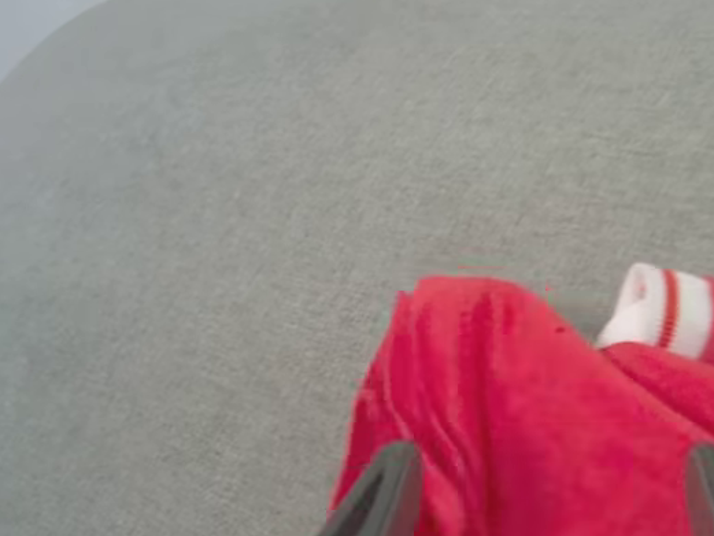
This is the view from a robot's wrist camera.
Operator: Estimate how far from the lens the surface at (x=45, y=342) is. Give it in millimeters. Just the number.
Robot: 325
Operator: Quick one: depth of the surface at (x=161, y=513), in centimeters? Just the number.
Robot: 23.3
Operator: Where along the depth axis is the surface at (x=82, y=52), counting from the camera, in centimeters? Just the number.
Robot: 55.1
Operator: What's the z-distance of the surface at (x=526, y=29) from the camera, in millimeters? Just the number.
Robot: 291
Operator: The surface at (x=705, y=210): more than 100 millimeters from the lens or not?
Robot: Yes
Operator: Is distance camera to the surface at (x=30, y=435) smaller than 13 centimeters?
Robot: No
